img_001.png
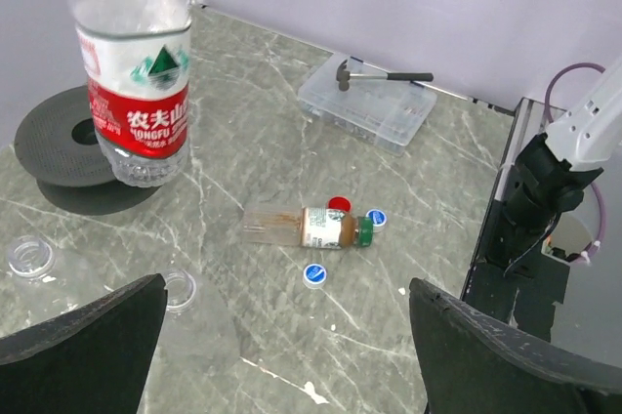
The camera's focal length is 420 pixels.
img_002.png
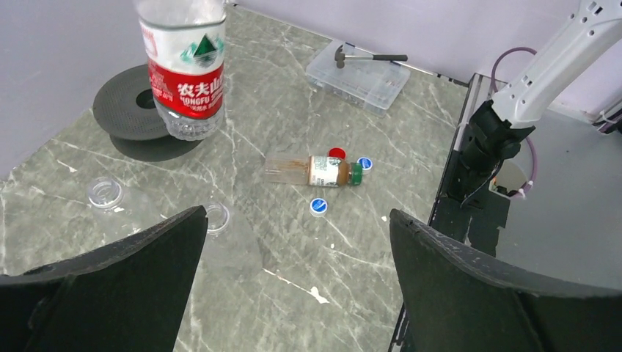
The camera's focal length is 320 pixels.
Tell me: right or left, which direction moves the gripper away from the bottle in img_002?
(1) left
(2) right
(2) right
